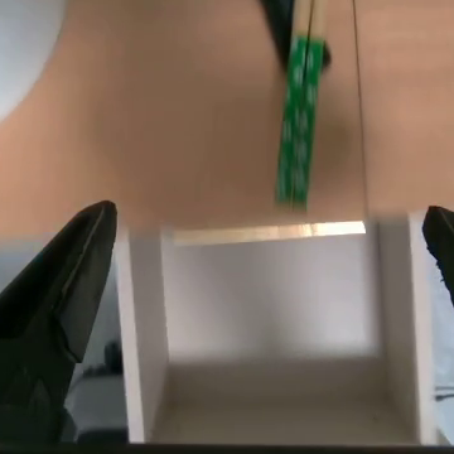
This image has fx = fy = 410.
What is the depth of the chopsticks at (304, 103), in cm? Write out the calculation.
Actual size ≈ 1.6 cm
Edges: (285, 102), (316, 105)
Apparent size = √((316 − 285)² + (105 − 102)²) = 31 px
Distance from the camera = focal length × actual size / apparent size = 410 × 1.6 / 31 = 21.2 cm
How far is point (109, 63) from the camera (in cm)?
21.7
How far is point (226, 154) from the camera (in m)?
0.216
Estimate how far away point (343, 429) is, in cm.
51.7
